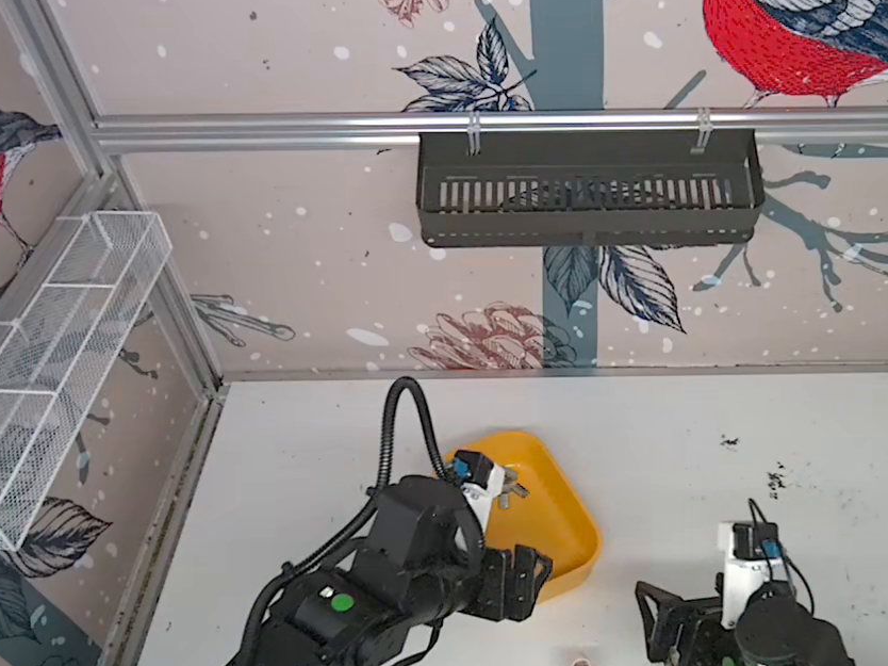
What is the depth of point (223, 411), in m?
1.207
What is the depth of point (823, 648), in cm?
54.5
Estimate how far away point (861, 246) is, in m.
1.112
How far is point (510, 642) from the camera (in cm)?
95.7
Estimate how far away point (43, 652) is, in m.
0.885
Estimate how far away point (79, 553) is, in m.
0.959
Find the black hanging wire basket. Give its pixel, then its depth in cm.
(705, 187), 95.2 cm
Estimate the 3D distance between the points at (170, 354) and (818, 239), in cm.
98.5
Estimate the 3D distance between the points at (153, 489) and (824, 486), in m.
0.982
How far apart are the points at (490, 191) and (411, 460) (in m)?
0.402
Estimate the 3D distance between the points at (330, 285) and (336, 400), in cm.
17.6
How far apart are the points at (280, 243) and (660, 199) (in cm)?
53.7
